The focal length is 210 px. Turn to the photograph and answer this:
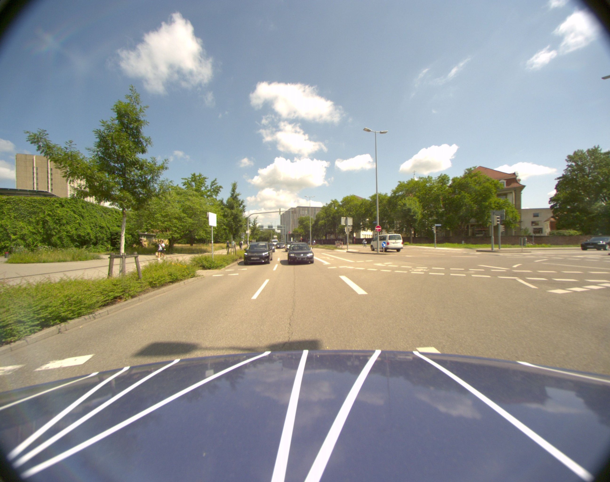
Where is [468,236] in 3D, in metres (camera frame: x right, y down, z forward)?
(40.51, -1.74, 53.46)

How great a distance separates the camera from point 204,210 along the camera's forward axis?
24.2m

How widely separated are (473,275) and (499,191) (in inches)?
2265

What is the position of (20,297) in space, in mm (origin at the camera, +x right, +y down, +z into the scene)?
(-5373, 1008, 4022)

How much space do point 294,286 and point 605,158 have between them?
81.0 meters

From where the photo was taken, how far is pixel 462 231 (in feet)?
182

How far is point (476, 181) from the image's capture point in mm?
49933

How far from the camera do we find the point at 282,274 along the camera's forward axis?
424 inches

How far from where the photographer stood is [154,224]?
21555 mm

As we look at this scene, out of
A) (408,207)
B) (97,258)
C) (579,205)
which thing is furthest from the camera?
(579,205)

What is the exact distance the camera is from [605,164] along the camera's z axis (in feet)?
163

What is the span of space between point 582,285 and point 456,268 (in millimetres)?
4472

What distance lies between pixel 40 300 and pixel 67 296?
2.23 feet

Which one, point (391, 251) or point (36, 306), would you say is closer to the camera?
point (36, 306)

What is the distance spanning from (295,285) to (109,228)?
99.2 ft

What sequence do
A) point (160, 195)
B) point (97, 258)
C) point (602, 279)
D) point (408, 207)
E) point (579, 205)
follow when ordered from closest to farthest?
point (160, 195) < point (602, 279) < point (97, 258) < point (408, 207) < point (579, 205)

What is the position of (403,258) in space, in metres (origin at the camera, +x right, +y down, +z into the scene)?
(7.84, 1.21, 17.25)

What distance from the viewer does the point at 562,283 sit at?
23.6 feet

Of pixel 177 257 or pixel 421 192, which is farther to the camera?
pixel 421 192

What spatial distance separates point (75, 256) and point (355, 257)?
2187 cm

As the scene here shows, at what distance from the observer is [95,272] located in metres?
11.0

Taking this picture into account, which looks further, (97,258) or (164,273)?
(97,258)

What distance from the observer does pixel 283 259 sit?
19.9 meters
